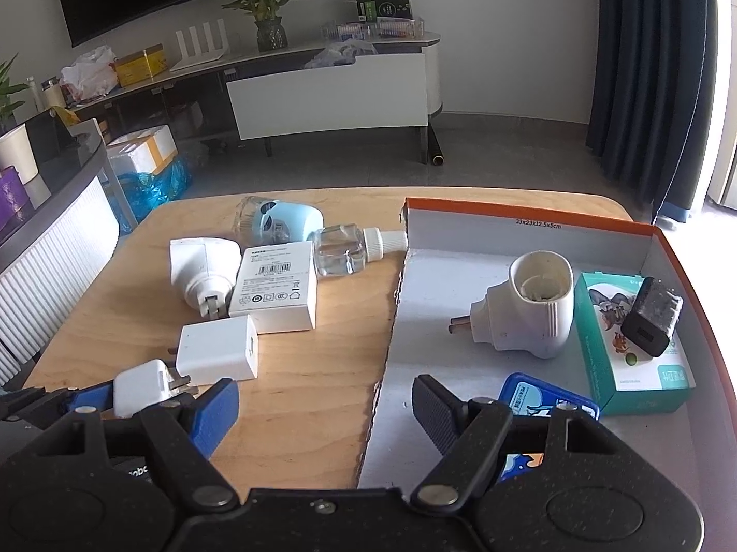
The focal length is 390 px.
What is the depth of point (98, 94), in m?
1.186
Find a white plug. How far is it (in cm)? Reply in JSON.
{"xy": [145, 385], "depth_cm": 21.1}
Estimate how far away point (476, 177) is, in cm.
113.0
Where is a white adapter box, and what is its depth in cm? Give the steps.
Pixel: (275, 289)
Opposite edges: (233, 291), (316, 284)
Size in pixels = sqrt((316 - 233)^2 + (291 - 284)^2) = 83 px
Real size: about 5.9 cm
Depth = focal length * real size / size in pixels = 390 * 5.9 / 83 = 27.7 cm
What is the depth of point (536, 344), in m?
0.198
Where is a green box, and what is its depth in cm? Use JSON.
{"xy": [629, 382], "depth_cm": 15.8}
